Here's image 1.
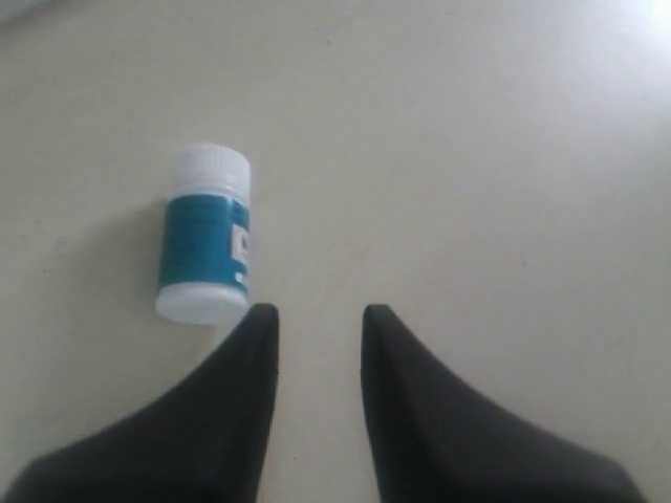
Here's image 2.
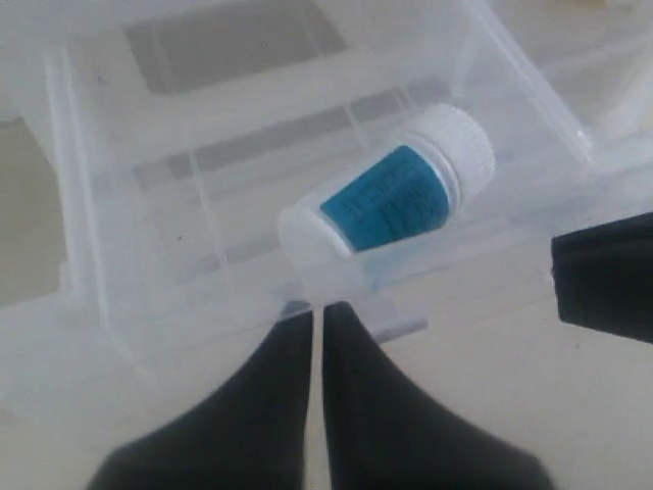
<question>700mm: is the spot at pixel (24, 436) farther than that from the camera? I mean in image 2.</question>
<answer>No</answer>
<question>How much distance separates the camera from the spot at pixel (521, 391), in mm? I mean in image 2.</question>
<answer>The camera is 309mm from the spot at pixel (521, 391).</answer>
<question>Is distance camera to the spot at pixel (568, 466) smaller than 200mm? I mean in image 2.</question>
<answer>No</answer>
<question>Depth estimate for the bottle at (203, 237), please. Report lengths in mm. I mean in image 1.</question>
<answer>Maybe 208mm.</answer>
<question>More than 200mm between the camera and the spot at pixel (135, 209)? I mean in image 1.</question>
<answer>Yes</answer>
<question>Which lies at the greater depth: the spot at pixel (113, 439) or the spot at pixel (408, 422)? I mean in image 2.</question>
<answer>The spot at pixel (113, 439) is more distant.</answer>
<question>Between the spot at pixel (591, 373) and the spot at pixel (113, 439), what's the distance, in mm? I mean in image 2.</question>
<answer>Close to 288mm.</answer>
